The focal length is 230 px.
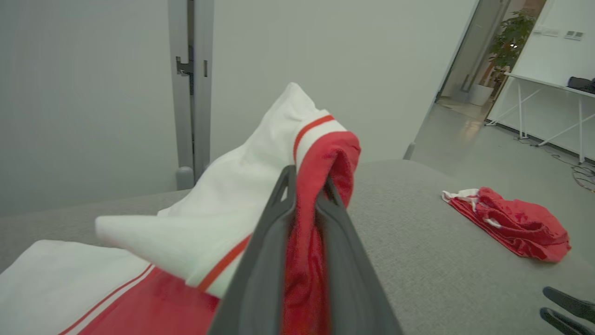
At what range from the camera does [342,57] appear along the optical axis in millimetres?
655

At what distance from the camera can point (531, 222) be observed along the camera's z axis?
0.337 meters

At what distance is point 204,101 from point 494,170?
87.17 inches

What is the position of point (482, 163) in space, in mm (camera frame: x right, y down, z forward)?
(1550, 25, 1866)

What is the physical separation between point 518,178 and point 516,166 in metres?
0.298

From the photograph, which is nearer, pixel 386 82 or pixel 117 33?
pixel 117 33

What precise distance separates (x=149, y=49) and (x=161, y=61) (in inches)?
1.10

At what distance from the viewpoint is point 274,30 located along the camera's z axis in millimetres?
525

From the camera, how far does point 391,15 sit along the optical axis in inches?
26.40

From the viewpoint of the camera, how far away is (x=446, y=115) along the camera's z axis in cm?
316.2

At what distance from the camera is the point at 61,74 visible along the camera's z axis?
14.61 inches

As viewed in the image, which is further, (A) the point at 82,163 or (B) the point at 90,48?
(A) the point at 82,163

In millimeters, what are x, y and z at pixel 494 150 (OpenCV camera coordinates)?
(1964, -100, 2207)

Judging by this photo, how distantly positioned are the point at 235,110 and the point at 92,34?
0.296 meters

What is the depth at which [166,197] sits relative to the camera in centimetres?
31.5

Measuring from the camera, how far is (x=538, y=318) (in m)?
0.239

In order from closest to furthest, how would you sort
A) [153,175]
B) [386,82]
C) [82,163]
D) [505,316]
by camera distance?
[505,316]
[82,163]
[153,175]
[386,82]
